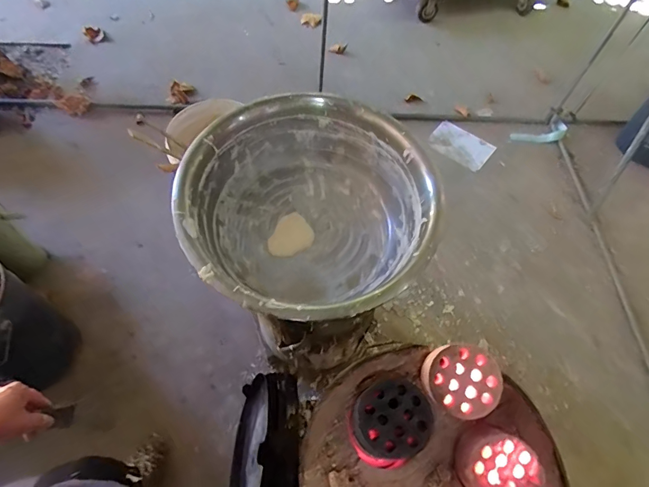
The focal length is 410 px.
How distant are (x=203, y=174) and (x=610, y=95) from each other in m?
2.095

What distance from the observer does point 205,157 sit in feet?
3.111

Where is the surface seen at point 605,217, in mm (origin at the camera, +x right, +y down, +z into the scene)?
(1220, -111, 1791)

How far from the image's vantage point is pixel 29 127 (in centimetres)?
208.2

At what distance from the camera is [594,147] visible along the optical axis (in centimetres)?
217.0

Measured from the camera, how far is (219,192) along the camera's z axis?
1.003m

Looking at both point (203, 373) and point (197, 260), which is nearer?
point (197, 260)

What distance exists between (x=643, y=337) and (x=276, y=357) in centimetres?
137.1

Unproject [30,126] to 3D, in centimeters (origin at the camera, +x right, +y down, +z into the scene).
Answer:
(-149.0, -59.5, 209.8)

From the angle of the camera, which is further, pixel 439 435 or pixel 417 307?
pixel 417 307

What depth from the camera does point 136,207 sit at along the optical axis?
1.749 m

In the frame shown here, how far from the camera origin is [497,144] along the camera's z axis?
2125 mm

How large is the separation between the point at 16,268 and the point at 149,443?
0.805 metres

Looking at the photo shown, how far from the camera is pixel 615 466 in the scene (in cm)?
118.9

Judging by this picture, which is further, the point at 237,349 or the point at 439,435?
the point at 237,349

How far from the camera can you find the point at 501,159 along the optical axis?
6.712ft

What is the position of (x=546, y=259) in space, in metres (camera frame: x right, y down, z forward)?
(0.906, 0.066, 1.689)

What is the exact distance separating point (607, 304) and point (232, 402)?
143.5 cm

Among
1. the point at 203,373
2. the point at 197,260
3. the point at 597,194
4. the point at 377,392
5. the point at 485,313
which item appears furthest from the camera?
the point at 597,194

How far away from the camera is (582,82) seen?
6.523 ft

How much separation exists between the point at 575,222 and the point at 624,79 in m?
0.812

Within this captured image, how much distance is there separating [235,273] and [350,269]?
0.885 ft

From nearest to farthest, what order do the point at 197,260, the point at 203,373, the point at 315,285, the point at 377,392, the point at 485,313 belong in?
the point at 377,392 < the point at 197,260 < the point at 315,285 < the point at 203,373 < the point at 485,313
